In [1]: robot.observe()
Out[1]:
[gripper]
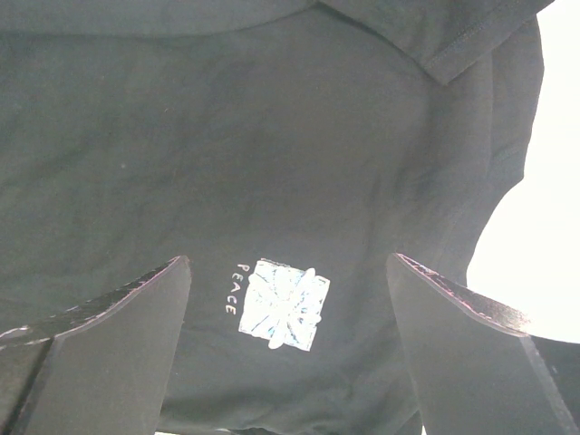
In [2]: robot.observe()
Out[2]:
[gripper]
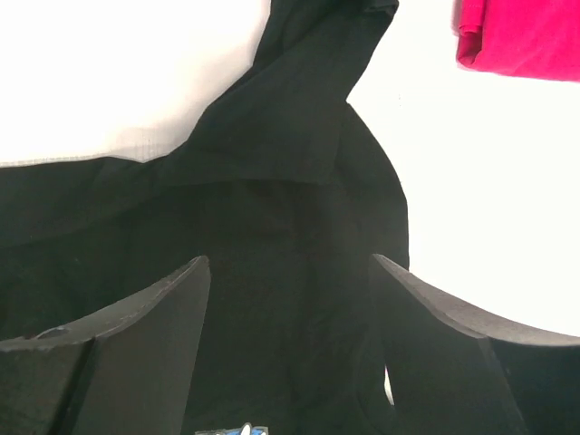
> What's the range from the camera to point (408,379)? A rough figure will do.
102 millimeters
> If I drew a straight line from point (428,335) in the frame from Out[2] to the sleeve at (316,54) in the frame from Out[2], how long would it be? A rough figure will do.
196 millimeters
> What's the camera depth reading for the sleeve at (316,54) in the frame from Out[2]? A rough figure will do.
227 millimeters
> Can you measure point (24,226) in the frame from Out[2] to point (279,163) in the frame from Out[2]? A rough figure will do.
179 millimeters
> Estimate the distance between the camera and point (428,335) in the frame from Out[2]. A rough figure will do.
87 millimeters
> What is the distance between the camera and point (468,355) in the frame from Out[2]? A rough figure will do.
67 millimeters
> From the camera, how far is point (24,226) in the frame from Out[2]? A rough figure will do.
239 millimeters
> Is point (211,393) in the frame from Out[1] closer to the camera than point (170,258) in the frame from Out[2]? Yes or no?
No
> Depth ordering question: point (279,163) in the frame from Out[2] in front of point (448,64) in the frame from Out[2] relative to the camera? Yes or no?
Yes
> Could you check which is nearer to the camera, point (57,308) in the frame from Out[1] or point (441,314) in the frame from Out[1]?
Point (441,314) in the frame from Out[1]
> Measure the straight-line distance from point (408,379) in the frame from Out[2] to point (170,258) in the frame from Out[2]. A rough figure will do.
213 millimeters
